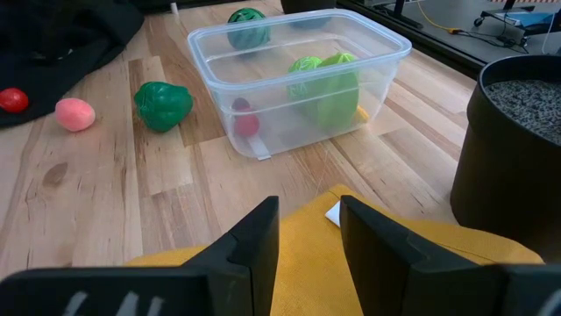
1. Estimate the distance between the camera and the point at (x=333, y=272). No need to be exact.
7 in.
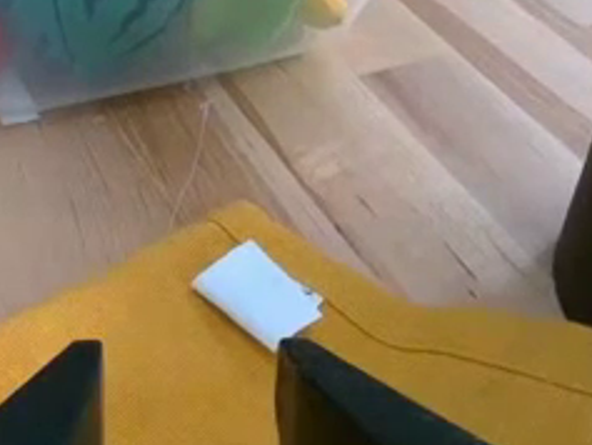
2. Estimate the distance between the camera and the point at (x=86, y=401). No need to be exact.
3 in.
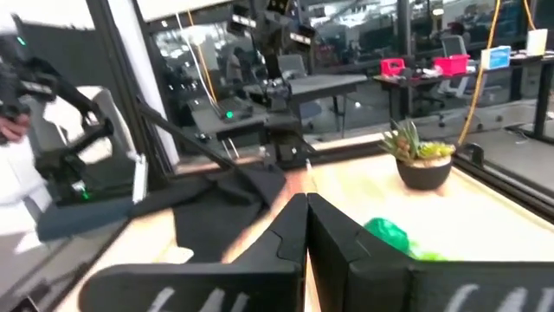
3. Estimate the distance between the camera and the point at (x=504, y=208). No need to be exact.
18 in.
